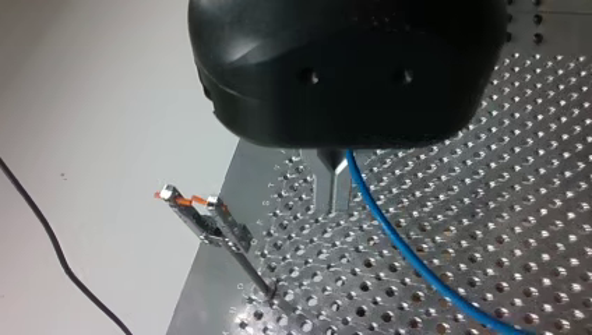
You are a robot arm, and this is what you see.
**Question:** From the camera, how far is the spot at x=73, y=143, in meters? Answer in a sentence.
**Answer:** In this image, the depth of the spot at x=73, y=143 is roughly 1.417 meters.

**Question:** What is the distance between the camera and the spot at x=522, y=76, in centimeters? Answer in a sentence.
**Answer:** The distance between the lens and the spot at x=522, y=76 is 42.3 centimeters.

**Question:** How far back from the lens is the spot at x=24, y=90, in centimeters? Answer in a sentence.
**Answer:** The spot at x=24, y=90 lies at roughly 159.6 centimeters from the camera.

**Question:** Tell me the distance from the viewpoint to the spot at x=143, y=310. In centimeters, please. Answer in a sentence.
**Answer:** The spot at x=143, y=310 sits 106.8 centimeters from the camera.

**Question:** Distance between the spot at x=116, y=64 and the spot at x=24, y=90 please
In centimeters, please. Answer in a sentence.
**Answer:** The distance separating the spot at x=116, y=64 and the spot at x=24, y=90 is roughly 36.0 centimeters.

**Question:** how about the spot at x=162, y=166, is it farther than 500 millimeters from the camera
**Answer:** Yes.

